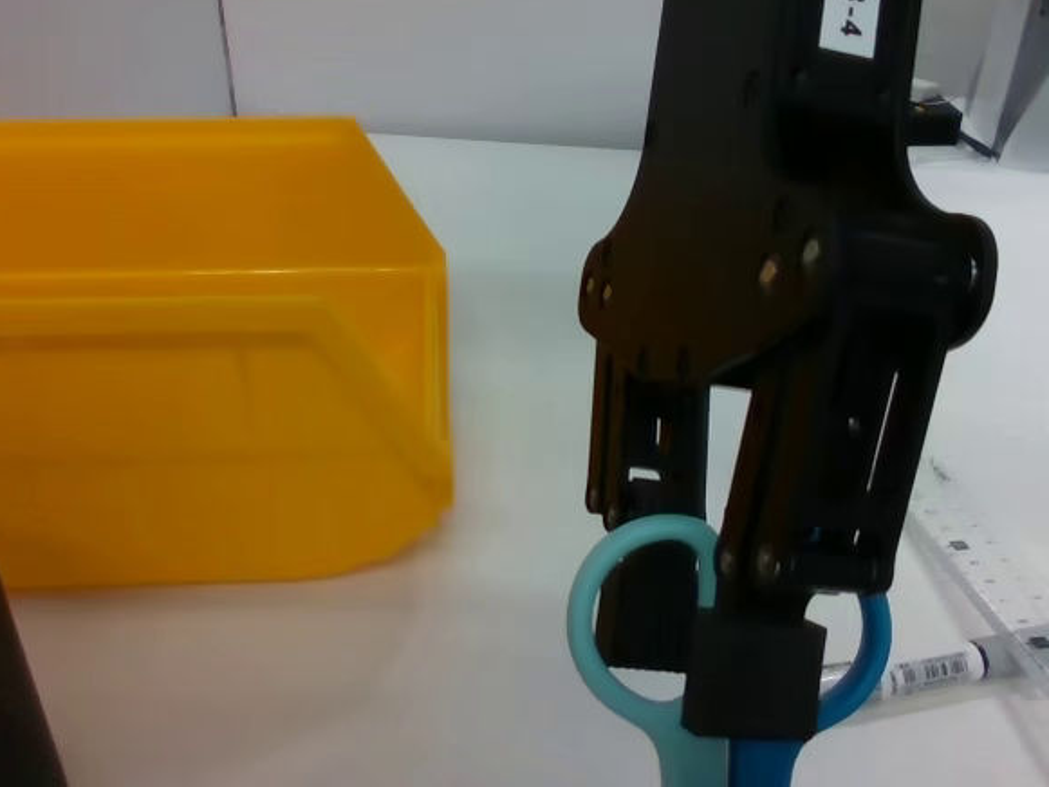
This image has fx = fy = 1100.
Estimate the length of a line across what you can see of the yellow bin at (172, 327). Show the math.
Real span: about 16.8 cm
Edge pixels: (167, 122), (174, 581)
Span in pixels = sqrt((174 - 167)^2 + (581 - 122)^2) = 459 px
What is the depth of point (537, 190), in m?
0.653
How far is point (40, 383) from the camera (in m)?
0.320
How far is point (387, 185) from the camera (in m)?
0.426
